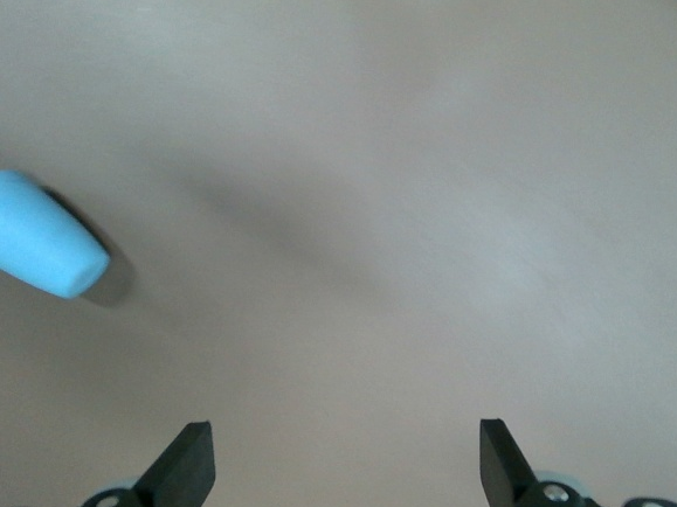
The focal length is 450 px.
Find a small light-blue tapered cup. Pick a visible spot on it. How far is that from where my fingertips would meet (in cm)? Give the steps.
Where the fingertips would meet: pixel (347, 426), depth ≈ 16.4 cm
Small light-blue tapered cup: pixel (48, 249), depth ≈ 38.3 cm
Ahead = object depth − fingertip depth = 38.3 − 16.4 = 21.9 cm
Right of the fingertips ≈ -27.0 cm
Down from the fingertips ≈ -7.1 cm
Total distance = √(ahead² + right² + down²) = √(21.9² + (-27.0)² + (-7.1)²) = 35.5 cm
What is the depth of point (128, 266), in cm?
44.6
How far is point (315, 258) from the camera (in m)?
0.443
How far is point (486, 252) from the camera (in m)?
0.440
